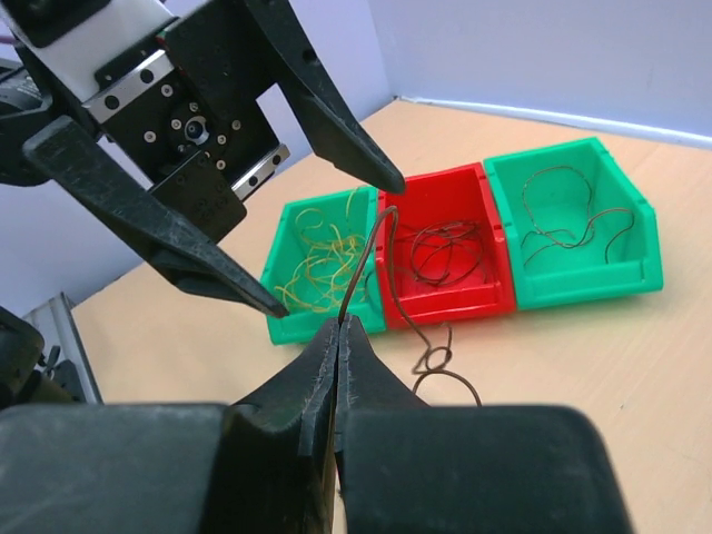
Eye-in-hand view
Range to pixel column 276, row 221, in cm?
About 67.7 centimeters
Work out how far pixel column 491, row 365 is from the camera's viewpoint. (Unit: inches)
About 15.3 inches
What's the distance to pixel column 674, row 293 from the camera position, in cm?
About 38.7 centimeters
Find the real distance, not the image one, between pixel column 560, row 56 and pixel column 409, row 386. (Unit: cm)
About 53.1 centimeters
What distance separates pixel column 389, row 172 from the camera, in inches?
About 8.8 inches
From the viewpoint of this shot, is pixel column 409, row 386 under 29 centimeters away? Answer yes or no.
No
